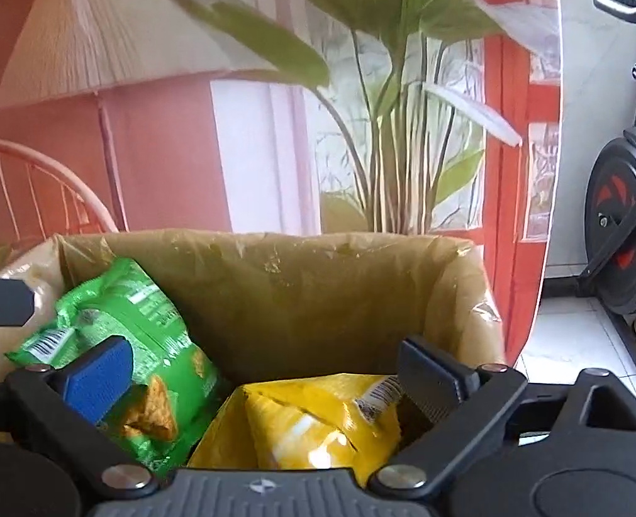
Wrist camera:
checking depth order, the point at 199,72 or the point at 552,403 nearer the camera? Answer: the point at 552,403
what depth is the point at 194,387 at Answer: 26.2cm, roughly.
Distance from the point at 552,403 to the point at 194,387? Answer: 22.0cm or so.
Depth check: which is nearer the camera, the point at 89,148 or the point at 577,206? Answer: Pretty sure it's the point at 89,148.
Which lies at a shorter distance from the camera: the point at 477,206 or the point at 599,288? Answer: Should be the point at 477,206.
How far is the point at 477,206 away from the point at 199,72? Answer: 32.1cm
